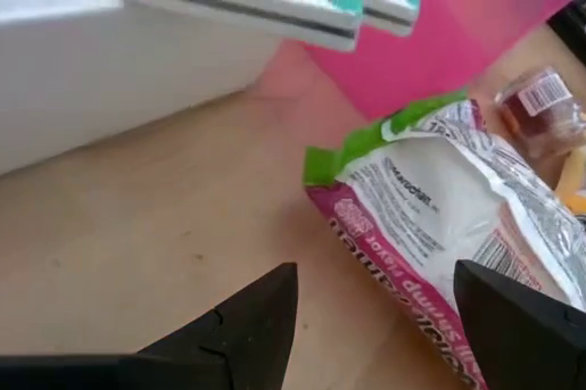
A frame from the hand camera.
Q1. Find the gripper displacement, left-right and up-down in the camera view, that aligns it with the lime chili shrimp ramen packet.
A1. 2.1 centimetres right and 1.5 centimetres up, then it's aligned.

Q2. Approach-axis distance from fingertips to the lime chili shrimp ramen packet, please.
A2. 2.4 centimetres.

